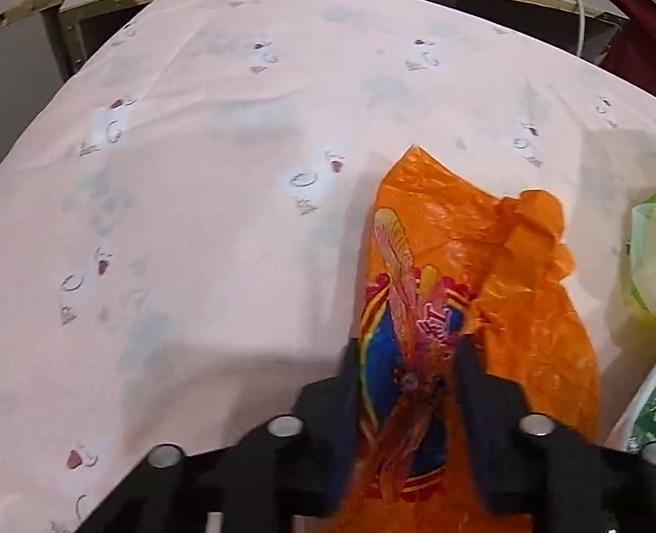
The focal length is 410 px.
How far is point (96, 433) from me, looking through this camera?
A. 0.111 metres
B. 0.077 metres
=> A.
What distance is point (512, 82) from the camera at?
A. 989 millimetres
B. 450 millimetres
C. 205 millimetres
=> C.
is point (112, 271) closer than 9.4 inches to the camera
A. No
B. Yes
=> B.
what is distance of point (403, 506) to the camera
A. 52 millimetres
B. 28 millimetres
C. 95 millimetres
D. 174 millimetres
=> C.
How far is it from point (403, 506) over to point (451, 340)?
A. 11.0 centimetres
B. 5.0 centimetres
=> B.
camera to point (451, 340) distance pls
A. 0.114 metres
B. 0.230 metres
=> A.
